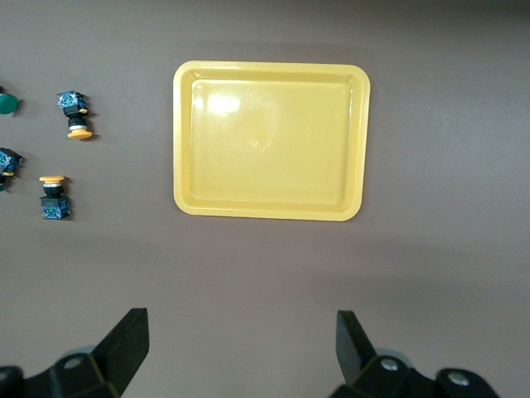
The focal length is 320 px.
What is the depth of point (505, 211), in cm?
58.1
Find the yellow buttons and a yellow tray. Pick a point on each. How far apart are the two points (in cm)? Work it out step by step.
Yellow buttons: pixel (52, 197), depth ≈ 58.9 cm
Yellow tray: pixel (272, 141), depth ≈ 58.3 cm
Gap across the image ≈ 41.9 cm
Depth gap = 58.9 - 58.3 = 0.6 cm
Total distance = √(gap across the image² + depth gap²) = √(41.9² + 0.6²) = 41.9 cm
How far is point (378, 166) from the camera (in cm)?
58.0
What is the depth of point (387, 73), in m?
0.56
